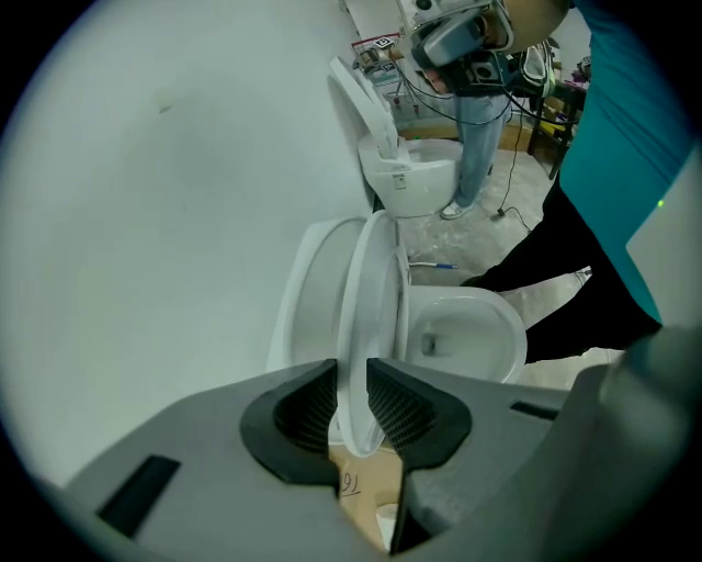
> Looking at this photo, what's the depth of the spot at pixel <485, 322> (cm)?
The depth is 46.1 centimeters.
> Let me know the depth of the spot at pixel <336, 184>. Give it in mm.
It's about 627 millimeters away.
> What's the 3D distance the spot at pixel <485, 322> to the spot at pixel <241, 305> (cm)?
It's about 69.8 centimeters.
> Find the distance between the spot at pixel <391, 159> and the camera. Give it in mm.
It's 732 millimeters away.
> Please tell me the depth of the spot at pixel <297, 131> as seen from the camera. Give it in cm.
The spot at pixel <297, 131> sits about 38.6 centimeters away.
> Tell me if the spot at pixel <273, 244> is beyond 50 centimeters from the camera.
nope
